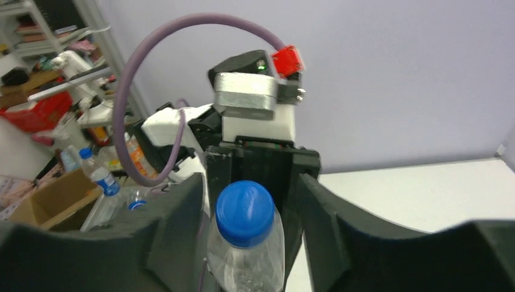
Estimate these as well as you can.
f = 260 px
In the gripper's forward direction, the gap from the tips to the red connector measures 0.08 m.
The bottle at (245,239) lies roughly 0.04 m from the fingertips.
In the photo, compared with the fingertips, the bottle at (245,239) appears lower.
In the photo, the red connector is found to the right of the gripper.
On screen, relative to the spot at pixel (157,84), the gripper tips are lower.
